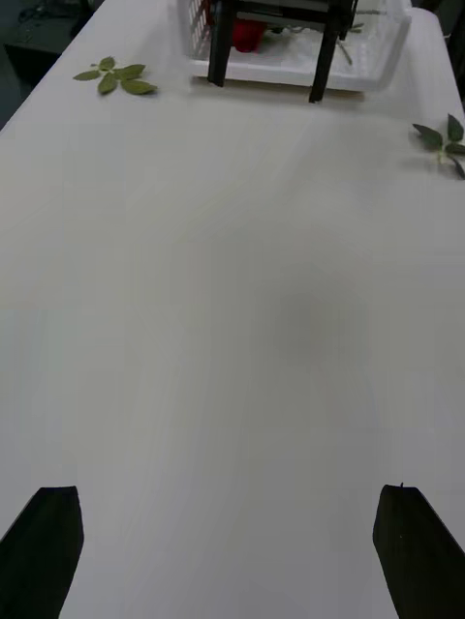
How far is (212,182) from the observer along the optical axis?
52.4cm

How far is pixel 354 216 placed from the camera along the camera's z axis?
0.495 metres

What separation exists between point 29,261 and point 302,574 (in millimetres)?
426

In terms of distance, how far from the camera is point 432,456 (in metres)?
0.341

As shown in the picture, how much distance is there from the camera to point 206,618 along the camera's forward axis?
11.03 inches

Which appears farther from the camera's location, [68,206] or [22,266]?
[68,206]

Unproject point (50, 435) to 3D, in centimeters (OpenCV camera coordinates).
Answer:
(-16.4, 11.6, 34.6)

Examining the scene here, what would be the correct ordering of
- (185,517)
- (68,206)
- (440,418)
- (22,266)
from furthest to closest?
(68,206) → (22,266) → (440,418) → (185,517)

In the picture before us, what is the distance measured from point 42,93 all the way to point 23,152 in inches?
6.16

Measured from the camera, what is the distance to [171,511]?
1.036 ft

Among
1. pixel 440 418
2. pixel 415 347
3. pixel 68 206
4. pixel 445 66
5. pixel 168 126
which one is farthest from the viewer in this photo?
pixel 445 66

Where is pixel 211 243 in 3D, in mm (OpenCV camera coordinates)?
(-23, -82, 467)

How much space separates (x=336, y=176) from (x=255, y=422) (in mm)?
367

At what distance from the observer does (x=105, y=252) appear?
0.456 m

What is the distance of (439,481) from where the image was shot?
0.330 m

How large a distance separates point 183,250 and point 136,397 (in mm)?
187

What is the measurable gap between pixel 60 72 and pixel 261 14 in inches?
20.44

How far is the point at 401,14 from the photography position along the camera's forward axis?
0.559m

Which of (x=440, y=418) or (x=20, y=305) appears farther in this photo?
(x=20, y=305)

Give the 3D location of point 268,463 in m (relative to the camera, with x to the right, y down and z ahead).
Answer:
(0.034, 0.137, 0.336)

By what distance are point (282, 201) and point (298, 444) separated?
312mm

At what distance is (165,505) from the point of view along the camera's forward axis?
0.318 meters

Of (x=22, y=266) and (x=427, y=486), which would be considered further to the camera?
(x=22, y=266)
